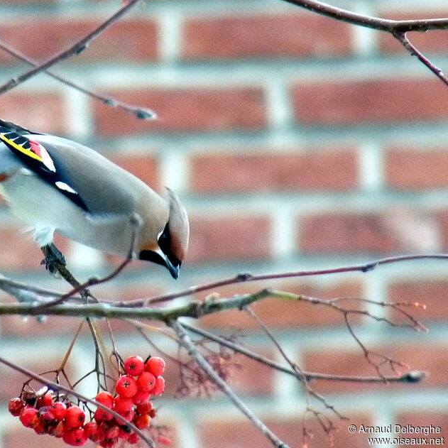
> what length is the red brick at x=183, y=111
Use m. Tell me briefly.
It comes to about 0.20 metres.
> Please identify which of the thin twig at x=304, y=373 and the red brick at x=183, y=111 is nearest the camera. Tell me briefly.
That's the thin twig.
